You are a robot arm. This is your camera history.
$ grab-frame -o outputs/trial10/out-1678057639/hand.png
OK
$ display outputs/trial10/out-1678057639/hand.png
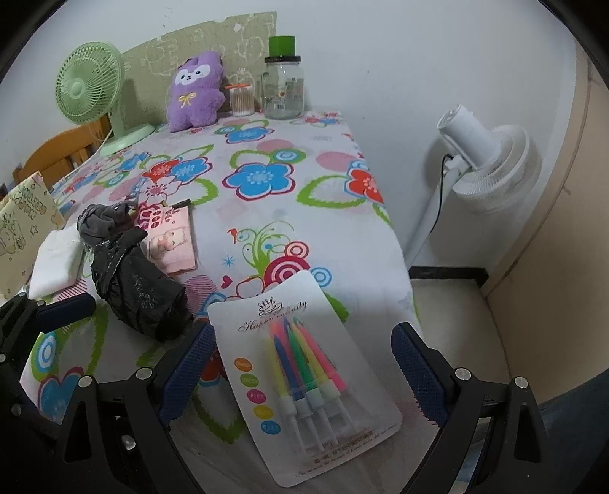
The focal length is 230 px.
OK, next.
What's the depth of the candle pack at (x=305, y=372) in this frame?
106 millimetres
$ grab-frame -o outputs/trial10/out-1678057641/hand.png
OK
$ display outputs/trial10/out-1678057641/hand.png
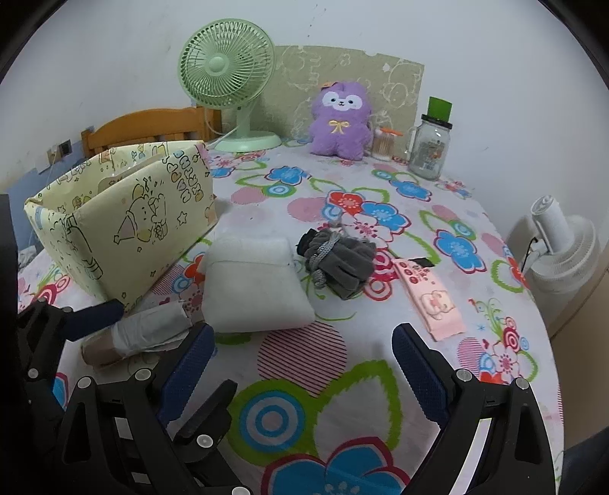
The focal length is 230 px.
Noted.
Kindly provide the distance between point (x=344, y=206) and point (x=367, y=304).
162 millimetres
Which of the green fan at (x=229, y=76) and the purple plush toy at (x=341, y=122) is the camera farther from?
The purple plush toy
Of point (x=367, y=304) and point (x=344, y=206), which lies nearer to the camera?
Point (x=367, y=304)
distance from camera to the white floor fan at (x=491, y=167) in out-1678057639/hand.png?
369 millimetres
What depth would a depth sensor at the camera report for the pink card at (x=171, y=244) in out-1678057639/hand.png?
159 millimetres
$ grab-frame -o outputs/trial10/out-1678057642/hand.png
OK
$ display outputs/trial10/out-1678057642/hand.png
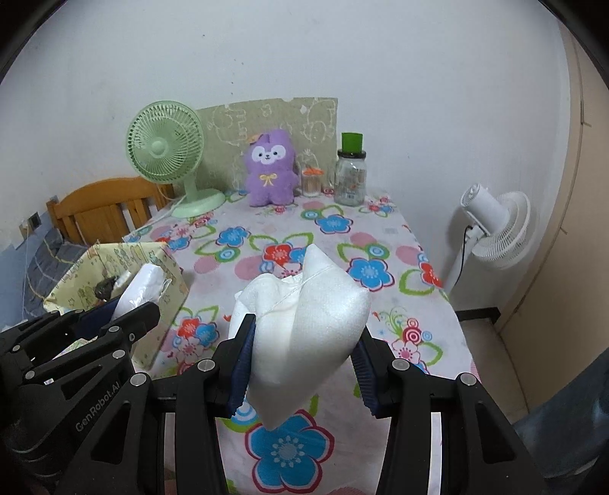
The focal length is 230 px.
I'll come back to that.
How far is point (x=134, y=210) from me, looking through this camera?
728 millimetres
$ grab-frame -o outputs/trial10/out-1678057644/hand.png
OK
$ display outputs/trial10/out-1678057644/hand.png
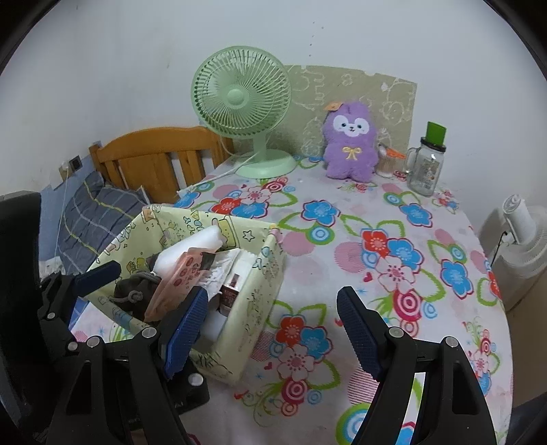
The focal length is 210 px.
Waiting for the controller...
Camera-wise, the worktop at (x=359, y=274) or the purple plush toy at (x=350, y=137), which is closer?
The worktop
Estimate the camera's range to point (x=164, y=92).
569 millimetres
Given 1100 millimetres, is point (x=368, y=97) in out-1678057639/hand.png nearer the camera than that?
Yes
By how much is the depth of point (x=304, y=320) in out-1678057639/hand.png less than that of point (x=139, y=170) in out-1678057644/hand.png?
691 millimetres
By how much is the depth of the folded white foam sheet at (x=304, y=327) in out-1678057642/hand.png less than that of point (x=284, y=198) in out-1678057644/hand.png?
338 millimetres
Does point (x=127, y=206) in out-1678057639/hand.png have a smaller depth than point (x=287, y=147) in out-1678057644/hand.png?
Yes
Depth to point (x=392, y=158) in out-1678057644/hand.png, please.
458 millimetres
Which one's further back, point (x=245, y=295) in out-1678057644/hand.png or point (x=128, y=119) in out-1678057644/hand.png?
Point (x=128, y=119) in out-1678057644/hand.png
